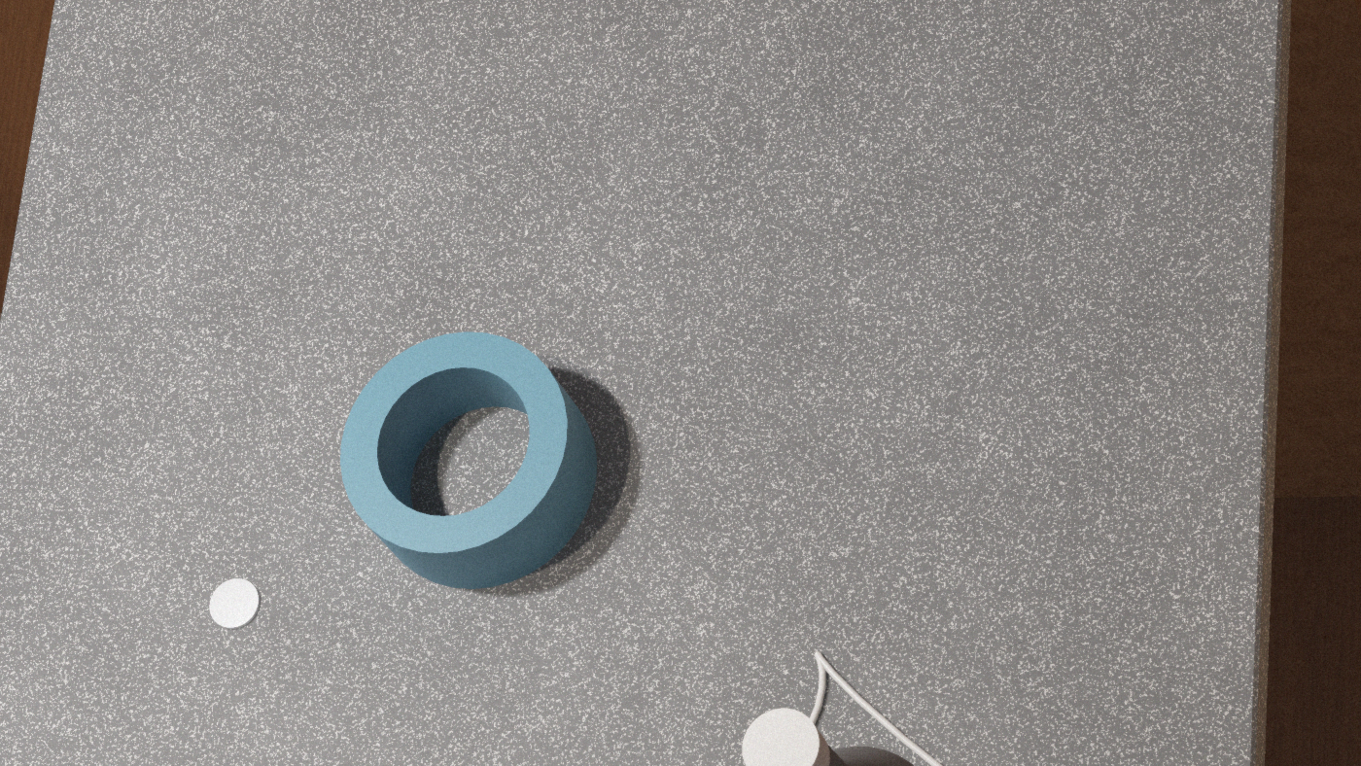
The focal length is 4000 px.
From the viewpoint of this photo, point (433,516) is 1.87 m away.
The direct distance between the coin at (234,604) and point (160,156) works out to 0.26 m.
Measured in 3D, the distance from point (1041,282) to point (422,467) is 0.31 m.
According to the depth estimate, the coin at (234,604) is 1.94 m from the camera.
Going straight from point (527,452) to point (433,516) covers 0.05 m.
